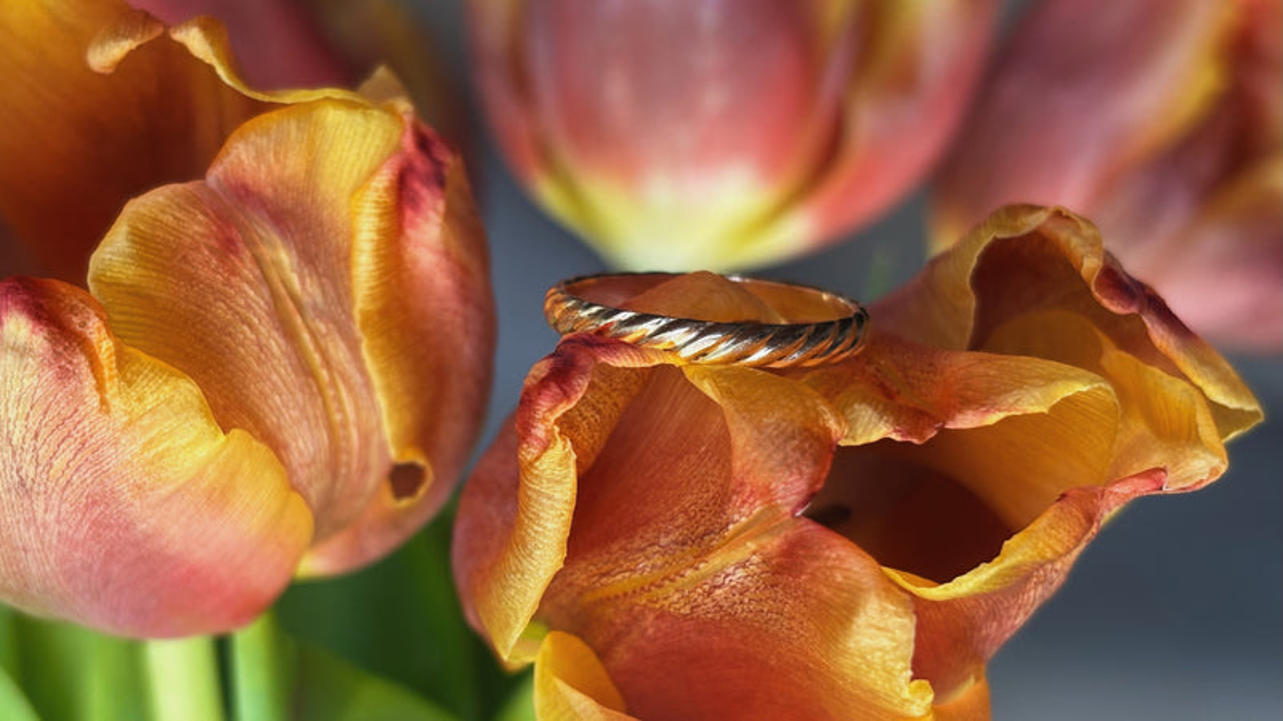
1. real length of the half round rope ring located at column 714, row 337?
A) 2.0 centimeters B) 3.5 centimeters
A)
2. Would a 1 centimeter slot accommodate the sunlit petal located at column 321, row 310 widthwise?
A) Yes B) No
B)
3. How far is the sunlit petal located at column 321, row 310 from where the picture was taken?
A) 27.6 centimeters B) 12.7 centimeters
B)
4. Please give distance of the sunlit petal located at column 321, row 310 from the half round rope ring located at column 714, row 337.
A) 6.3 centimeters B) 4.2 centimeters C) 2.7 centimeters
C)
